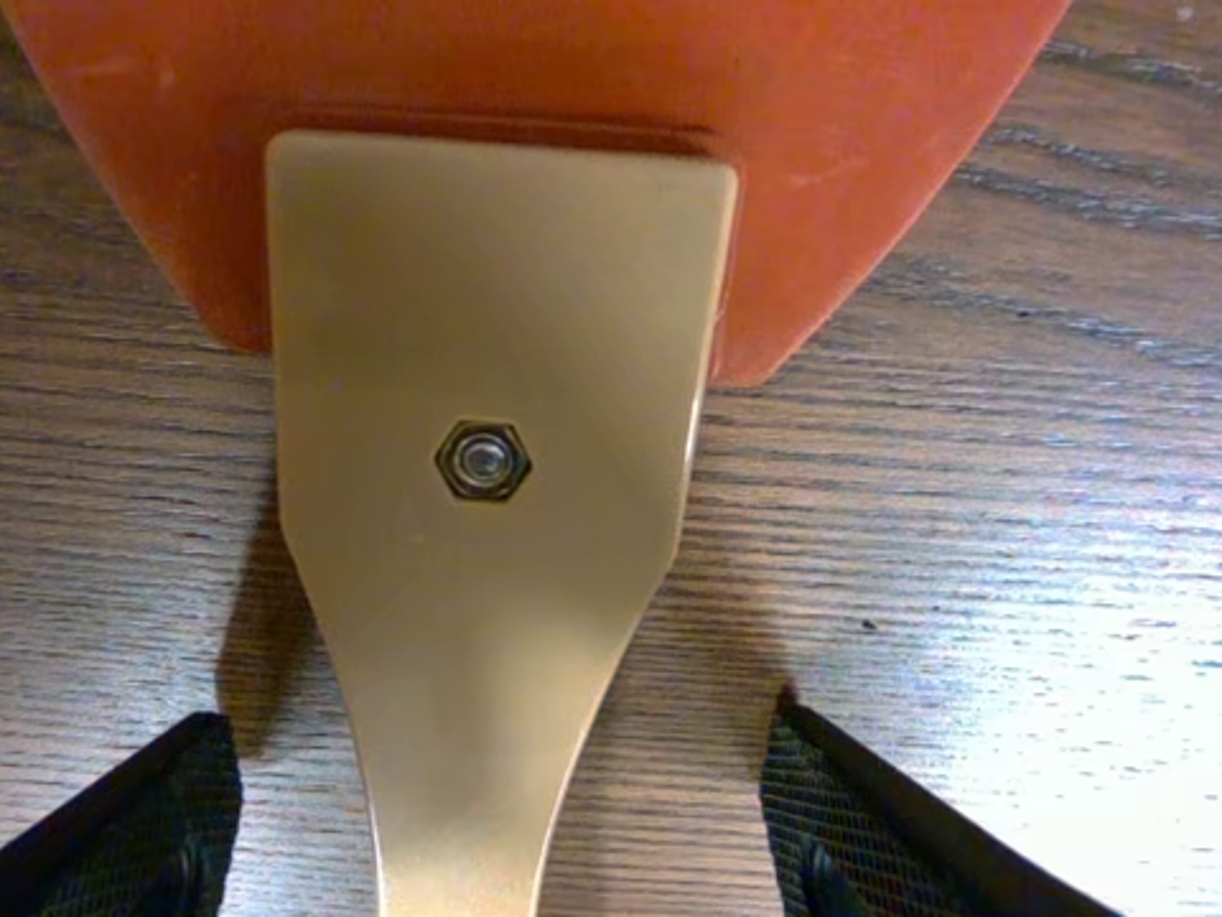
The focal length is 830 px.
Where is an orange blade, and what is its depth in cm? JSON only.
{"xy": [505, 57], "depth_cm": 5.7}
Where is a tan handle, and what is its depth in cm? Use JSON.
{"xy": [492, 587], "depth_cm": 7.0}
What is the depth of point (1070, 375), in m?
0.08
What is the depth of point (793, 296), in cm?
6.4
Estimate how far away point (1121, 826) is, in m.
0.10
